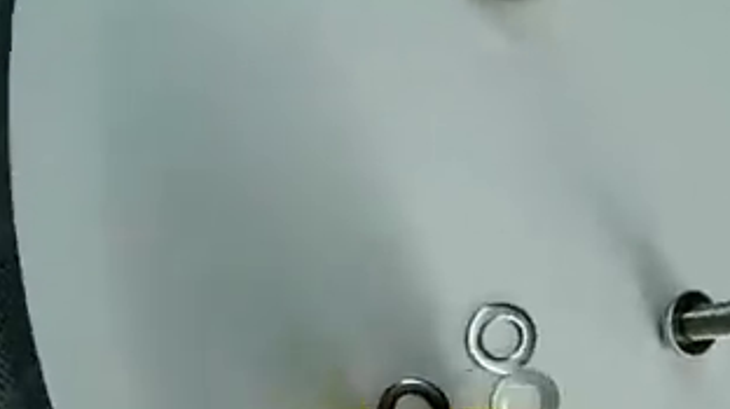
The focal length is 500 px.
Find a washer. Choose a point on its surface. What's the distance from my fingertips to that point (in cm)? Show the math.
Where the fingertips would meet: at (434, 402), depth ≈ 12.8 cm
Washer: at (497, 312), depth ≈ 13.2 cm
Forward = object depth - fingertip depth = 13.2 - 12.8 = 0.4 cm
Right of the fingertips ≈ 1.7 cm
Down from the fingertips ≈ -2.5 cm
Distance = √(forward² + right² + down²) = √(0.4² + 1.7² + (-2.5)²) = 3.0 cm
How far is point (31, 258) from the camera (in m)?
0.135
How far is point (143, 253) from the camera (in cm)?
13.7
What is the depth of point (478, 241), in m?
0.138
